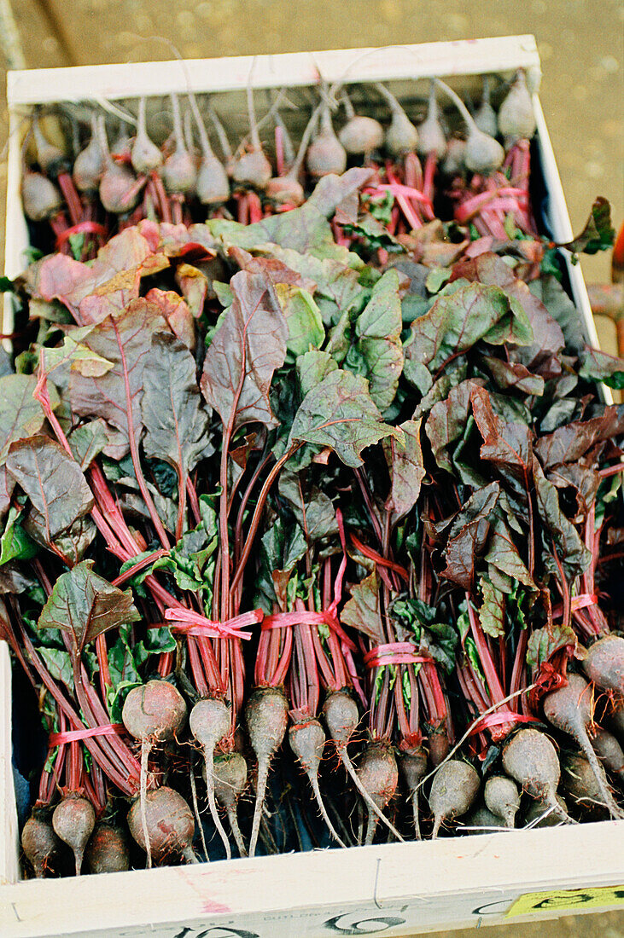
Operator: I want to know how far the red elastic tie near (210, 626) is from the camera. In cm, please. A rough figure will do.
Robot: 76
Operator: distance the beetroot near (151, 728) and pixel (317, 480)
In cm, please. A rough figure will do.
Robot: 23
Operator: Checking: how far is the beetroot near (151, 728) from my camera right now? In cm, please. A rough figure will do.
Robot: 73
